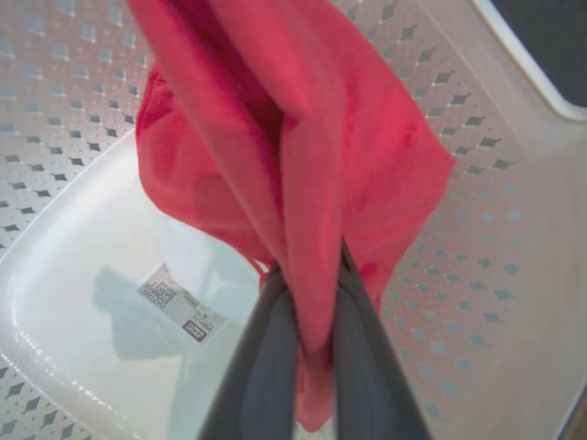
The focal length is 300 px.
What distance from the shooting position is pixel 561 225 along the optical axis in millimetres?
129

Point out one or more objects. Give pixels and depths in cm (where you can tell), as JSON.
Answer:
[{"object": "basket wall", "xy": [495, 244], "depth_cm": 15.5}, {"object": "paper label", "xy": [181, 304], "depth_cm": 20.8}, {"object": "red clothing", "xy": [306, 121]}]

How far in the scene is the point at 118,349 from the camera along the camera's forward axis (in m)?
0.200

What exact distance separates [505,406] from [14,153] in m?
0.227

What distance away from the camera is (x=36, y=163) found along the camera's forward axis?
130 mm

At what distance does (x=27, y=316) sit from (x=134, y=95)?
0.496 ft

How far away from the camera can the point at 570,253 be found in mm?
126

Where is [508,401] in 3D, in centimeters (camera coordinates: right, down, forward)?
(9.2, 7.9, 12.4)

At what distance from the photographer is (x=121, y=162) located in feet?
0.586

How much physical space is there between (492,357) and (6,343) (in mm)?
259

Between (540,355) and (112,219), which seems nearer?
(540,355)

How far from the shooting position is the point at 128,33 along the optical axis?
0.114 m

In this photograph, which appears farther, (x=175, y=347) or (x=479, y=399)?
(x=175, y=347)

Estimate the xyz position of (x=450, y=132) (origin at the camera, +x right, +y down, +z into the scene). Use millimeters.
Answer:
(81, -45, 149)

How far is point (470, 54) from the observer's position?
0.381 ft

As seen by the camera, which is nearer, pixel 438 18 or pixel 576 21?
pixel 438 18

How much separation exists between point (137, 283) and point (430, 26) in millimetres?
218

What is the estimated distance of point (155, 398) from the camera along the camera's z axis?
204 mm
